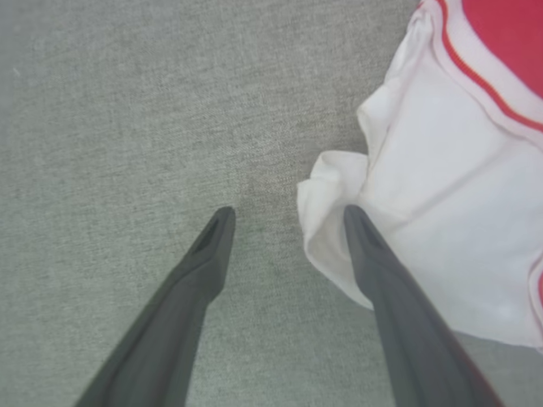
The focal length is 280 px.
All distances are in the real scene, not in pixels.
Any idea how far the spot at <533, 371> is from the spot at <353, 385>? ~0.080 metres
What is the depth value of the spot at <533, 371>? ~0.107 metres
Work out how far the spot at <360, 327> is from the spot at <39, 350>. ~0.166 metres
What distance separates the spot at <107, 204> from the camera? ~0.141 metres
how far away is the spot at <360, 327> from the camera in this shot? ~0.119 metres
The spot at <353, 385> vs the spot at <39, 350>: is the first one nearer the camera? yes
